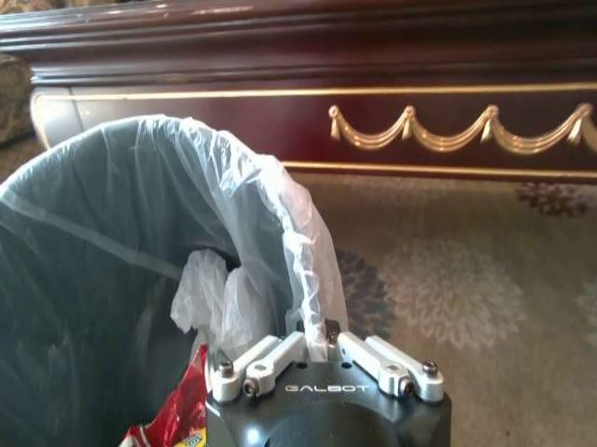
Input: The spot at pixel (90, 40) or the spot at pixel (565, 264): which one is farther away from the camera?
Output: spot at pixel (565, 264)
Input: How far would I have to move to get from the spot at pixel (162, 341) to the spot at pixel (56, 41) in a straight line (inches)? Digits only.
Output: 18.6
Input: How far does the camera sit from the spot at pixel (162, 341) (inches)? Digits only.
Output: 11.4
